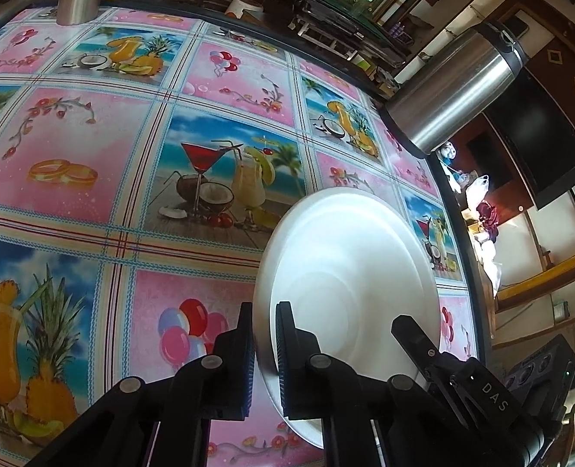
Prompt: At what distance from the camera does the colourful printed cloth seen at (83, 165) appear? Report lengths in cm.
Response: It's about 13.4cm away.

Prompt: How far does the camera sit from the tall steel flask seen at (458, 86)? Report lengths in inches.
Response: I'd estimate 12.3in.

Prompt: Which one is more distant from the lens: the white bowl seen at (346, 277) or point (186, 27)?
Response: Point (186, 27), I'd say.

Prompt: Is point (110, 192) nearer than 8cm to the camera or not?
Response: no

